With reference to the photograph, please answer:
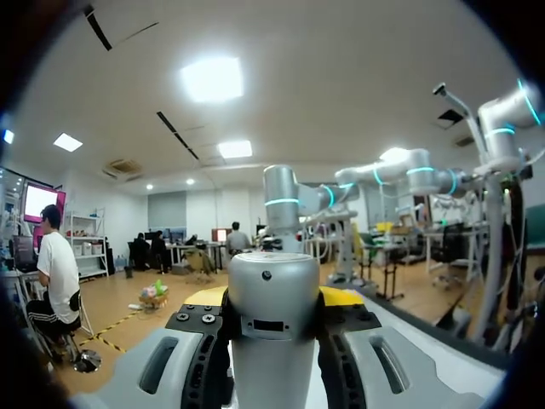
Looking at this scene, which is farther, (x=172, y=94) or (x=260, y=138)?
(x=260, y=138)

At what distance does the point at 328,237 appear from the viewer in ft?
14.644

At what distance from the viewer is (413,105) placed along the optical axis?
5.667 ft

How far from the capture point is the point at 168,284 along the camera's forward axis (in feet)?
9.990

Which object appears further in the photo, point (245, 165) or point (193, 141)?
point (245, 165)

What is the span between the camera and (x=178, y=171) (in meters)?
3.859

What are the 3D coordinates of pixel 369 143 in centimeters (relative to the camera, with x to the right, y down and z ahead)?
(187.4, -136.8, 315.0)

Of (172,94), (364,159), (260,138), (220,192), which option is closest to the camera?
(172,94)

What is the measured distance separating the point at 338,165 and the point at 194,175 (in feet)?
11.922

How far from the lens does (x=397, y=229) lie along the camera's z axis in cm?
370.5

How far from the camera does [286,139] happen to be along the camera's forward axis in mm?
3072

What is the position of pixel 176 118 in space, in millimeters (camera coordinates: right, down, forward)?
(-1400, -1297, 1994)

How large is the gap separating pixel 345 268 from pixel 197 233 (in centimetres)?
417.3

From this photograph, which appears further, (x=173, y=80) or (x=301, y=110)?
(x=301, y=110)

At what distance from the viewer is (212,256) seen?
15.094ft

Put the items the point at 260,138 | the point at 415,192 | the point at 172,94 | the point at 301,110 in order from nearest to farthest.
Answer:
1. the point at 415,192
2. the point at 172,94
3. the point at 301,110
4. the point at 260,138

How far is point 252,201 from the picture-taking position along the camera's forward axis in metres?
5.028

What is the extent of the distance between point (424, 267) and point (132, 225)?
757.3 centimetres

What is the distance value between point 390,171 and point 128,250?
598.3 cm

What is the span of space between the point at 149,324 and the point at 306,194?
2240 millimetres

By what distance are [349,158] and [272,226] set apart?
158.77 inches

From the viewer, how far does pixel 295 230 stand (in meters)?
0.512

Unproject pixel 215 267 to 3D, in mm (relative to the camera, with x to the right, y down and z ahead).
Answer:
(-1663, 1556, 4549)
